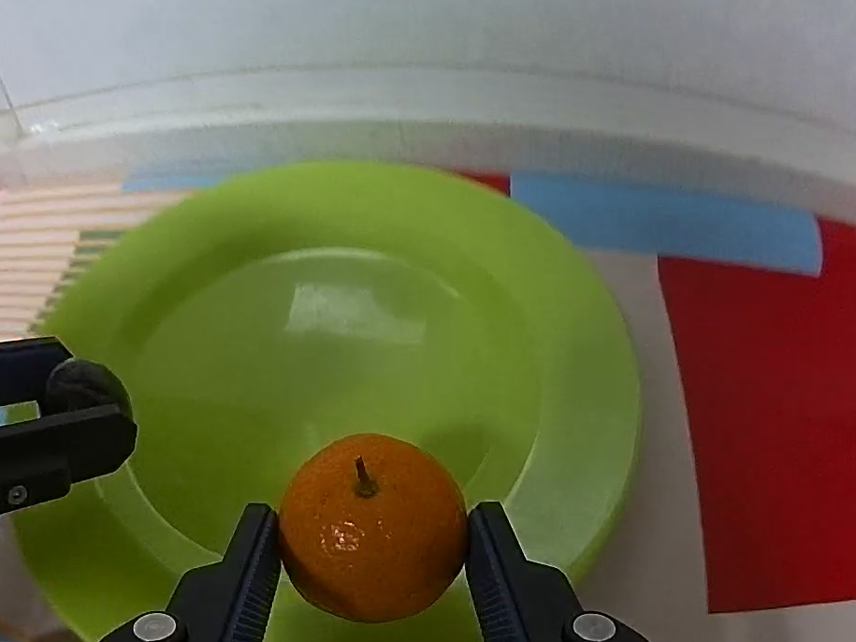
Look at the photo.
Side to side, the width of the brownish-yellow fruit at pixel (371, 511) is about 3.7 cm.
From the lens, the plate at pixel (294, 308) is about 21.5 cm away.
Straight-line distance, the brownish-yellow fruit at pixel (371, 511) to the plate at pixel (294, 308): 12.3 cm.
